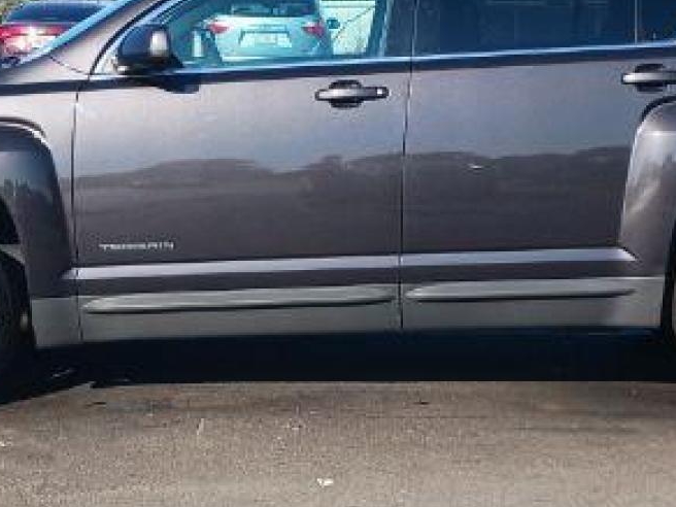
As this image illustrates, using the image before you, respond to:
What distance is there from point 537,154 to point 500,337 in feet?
6.28

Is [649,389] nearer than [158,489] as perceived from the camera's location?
No

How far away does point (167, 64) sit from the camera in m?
6.55

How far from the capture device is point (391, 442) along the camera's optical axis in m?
6.19

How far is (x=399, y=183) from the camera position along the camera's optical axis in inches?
258

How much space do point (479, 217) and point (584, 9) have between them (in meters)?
0.93

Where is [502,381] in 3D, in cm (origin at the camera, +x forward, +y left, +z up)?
(722, -68, -53)

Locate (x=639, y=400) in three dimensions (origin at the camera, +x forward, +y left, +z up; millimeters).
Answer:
(6872, -1192, -581)

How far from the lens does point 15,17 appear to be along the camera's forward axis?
83.3ft

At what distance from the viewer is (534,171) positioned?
6.53 meters

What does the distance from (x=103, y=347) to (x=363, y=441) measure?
2.22m

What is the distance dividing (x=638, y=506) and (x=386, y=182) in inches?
69.4

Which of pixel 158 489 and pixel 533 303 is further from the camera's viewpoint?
pixel 533 303

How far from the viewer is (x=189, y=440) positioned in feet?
20.5

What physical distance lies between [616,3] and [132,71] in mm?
1890

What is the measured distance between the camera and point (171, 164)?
654 centimetres

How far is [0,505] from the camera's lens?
214 inches

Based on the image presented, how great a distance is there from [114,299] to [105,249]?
19cm

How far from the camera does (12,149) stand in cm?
652

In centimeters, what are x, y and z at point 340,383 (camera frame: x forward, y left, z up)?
(719, -1, -54)

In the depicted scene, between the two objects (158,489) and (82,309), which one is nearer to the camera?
(158,489)
